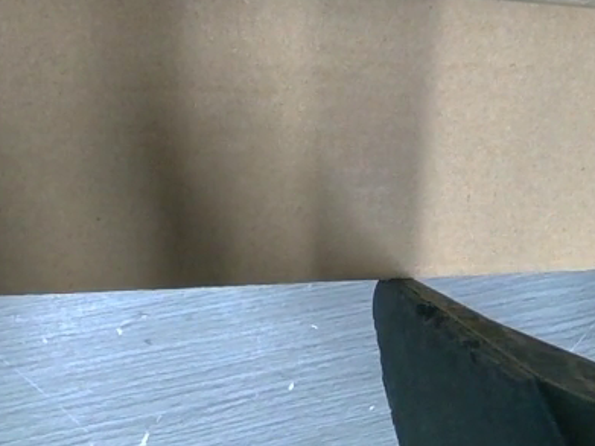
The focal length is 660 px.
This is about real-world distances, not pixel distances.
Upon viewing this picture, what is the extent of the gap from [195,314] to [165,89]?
0.221m

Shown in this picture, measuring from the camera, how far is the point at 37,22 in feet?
0.322

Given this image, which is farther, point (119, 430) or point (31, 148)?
point (119, 430)

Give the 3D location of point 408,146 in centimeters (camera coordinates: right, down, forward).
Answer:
(2.0, -1.5, 13.0)

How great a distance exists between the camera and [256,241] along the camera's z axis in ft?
0.413

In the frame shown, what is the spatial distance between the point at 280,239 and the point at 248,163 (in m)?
0.017

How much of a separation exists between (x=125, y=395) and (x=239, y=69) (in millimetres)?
238

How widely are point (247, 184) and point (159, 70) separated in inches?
1.05

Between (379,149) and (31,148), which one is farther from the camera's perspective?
(379,149)

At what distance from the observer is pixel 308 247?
0.428ft

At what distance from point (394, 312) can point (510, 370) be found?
0.149 feet

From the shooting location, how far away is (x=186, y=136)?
0.114 metres

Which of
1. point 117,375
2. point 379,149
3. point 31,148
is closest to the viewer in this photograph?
point 31,148

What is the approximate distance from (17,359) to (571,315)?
308mm

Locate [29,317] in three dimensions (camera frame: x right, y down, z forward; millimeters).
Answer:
(-122, 43, 286)

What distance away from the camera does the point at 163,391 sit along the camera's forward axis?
318 mm

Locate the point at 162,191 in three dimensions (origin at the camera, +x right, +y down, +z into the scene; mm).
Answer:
(-24, -6, 116)

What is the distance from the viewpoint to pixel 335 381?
1.163 ft

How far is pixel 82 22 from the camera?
0.101m

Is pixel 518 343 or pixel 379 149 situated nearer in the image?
pixel 518 343

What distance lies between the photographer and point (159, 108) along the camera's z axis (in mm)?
110

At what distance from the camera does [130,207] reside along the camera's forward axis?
11.5cm

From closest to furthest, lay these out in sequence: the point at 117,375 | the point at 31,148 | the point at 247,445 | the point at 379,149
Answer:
the point at 31,148, the point at 379,149, the point at 117,375, the point at 247,445
